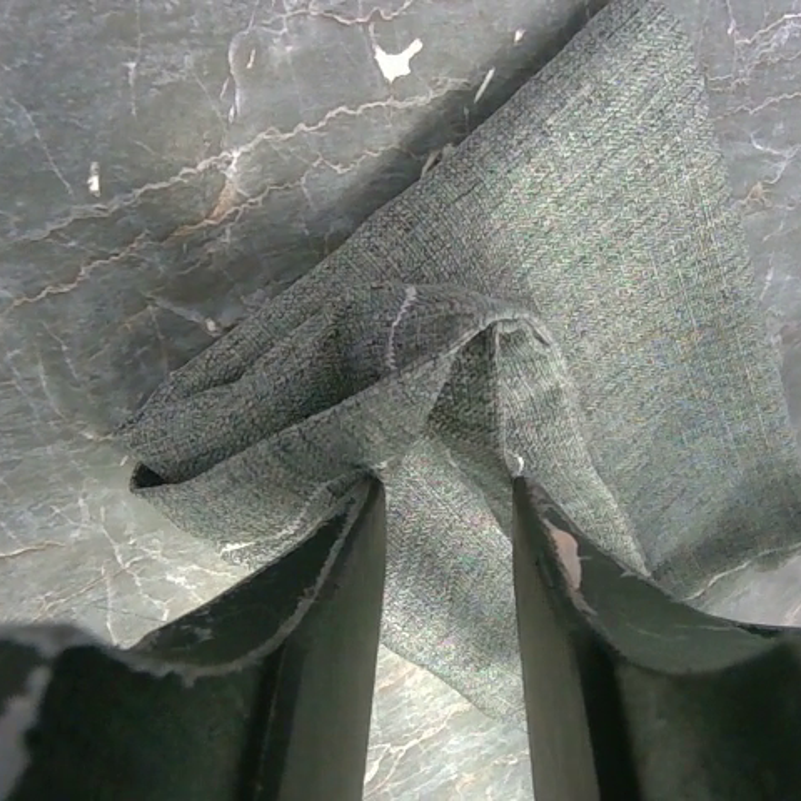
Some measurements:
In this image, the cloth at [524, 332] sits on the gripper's right.
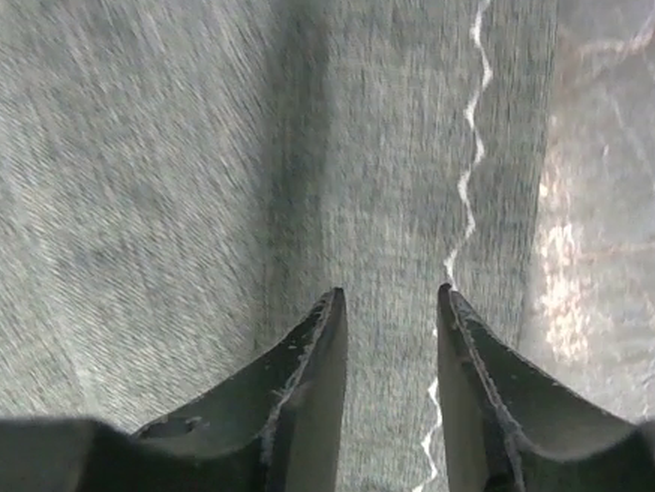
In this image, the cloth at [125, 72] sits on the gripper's left.
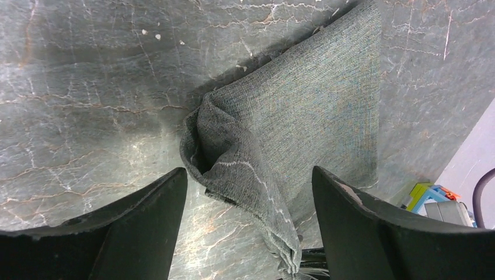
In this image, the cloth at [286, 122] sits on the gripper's right.
